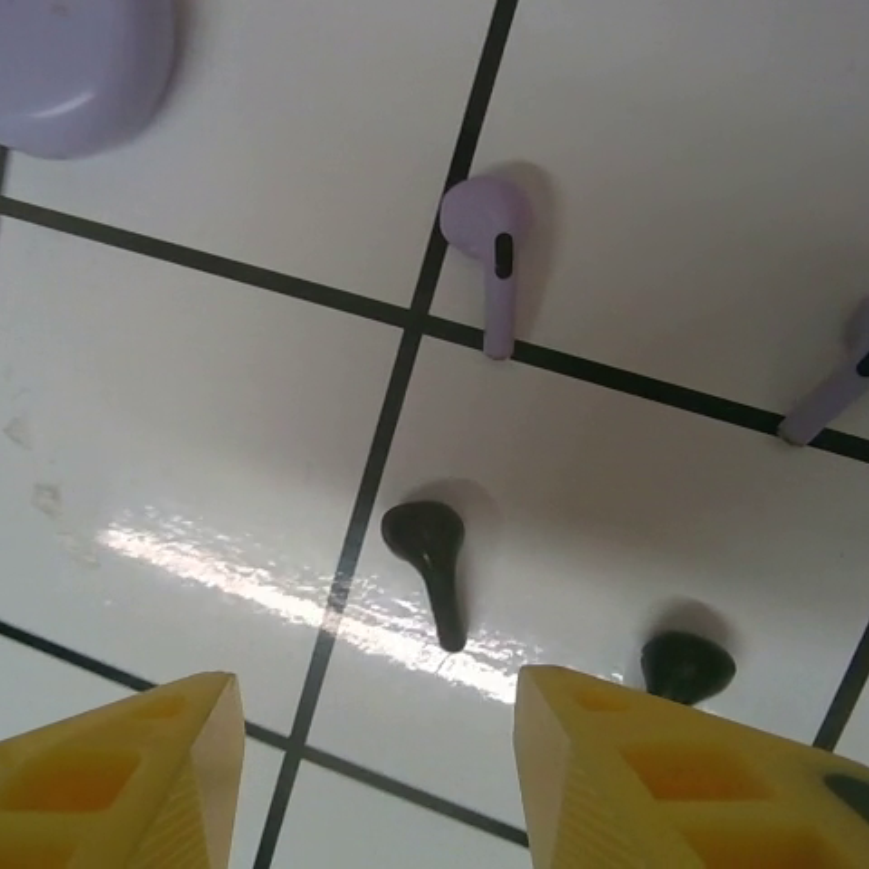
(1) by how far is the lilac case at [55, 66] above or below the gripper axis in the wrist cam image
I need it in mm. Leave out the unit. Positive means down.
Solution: -76
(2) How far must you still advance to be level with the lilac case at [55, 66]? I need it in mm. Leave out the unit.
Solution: 83
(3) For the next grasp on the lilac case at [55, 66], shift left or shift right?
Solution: left
